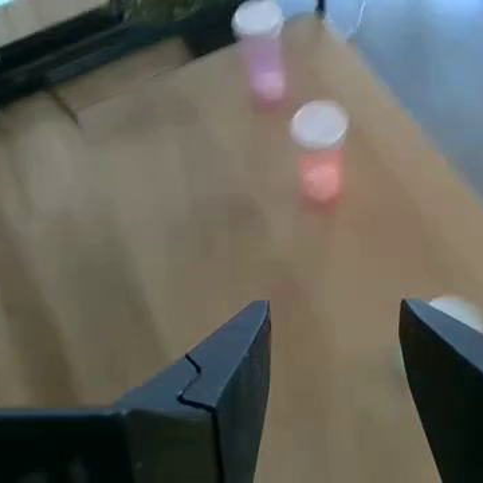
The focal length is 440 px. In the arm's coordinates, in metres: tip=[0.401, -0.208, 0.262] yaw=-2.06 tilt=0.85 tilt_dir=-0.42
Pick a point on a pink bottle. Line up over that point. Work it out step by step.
Pink bottle: pixel (252, 22)
Where the gripper would land: (342, 393)
Offset right in the picture ≈ -0.043 m
Offset up in the picture ≈ 0.187 m
Picture right, in the arm's axes = (cos(yaw), sin(yaw)) = (cos(-2.06), sin(-2.06)) = (-0.470, -0.883)
Picture up, in the arm's axes = (-sin(yaw), cos(yaw)) = (0.883, -0.470)
Move = offset right · picture right + offset up · picture up = -0.043 · (-0.470, -0.883) + 0.187 · (0.883, -0.470) = (0.185, -0.050) m
New position = tip + move = (0.401, -0.208) + (0.185, -0.050) = (0.586, -0.258) m
Distance to move = √(0.185² + (-0.050)²) = 0.192 m
Lined up to begin with (within 0.02 m)? 0.192 ≥ 0.02, so no
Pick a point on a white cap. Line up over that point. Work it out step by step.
White cap: pixel (321, 120)
Where the gripper would land: (342, 393)
Offset right in the picture ≈ -0.006 m
Offset up in the picture ≈ 0.116 m
Picture right, in the arm's axes = (cos(yaw), sin(yaw)) = (cos(-2.06), sin(-2.06)) = (-0.470, -0.883)
Picture up, in the arm's axes = (-sin(yaw), cos(yaw)) = (0.883, -0.470)
Move = offset right · picture right + offset up · picture up = -0.006 · (-0.470, -0.883) + 0.116 · (0.883, -0.470) = (0.105, -0.049) m
New position = tip + move = (0.401, -0.208) + (0.105, -0.049) = (0.506, -0.257) m
Distance to move = √(0.105² + (-0.049)²) = 0.116 m
Lined up to begin with (within 0.02 m)? 0.116 ≥ 0.02, so no
